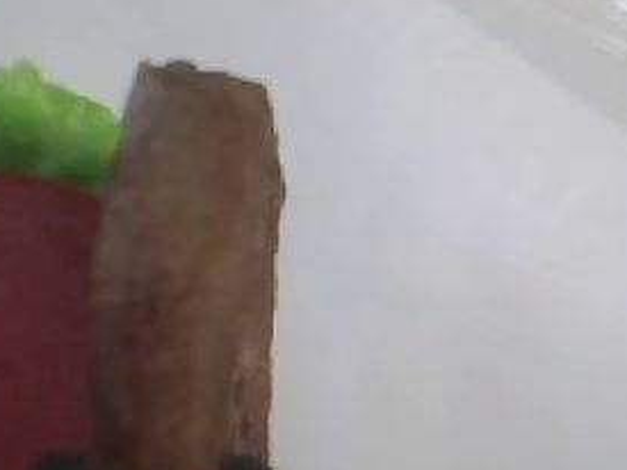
1. nearer the camera? the spot at pixel (71,92) or the brown patty @ (188,290)
The brown patty @ (188,290).
2. Is it the spot at pixel (571,416) or the spot at pixel (44,448) that's closer to the camera?
The spot at pixel (44,448).
3. what is distance of the spot at pixel (541,197) to the camera
Answer in millimeters. A rough figure will do. Say it as you would aloud.
Two hundred fifty millimetres.
4. Estimate the distance that separates the brown patty @ (188,290) and the spot at pixel (571,416). Answer in millimeters. A rough figure will do. Say it as you would aloud.
One hundred sixty-six millimetres.
5. Taking 100 millimetres as the threshold, is the spot at pixel (283,12) beyond it from the camera? (yes/no)
Yes.
6. Quick one: the spot at pixel (126,204) or the spot at pixel (58,359), which is farther out from the camera?
The spot at pixel (58,359).
7. Measure how far the spot at pixel (283,12) and the spot at pixel (541,197) are from each other. Answer in millimeters. A rough figure will do. Say it as you would aloud.
Sixty-eight millimetres.
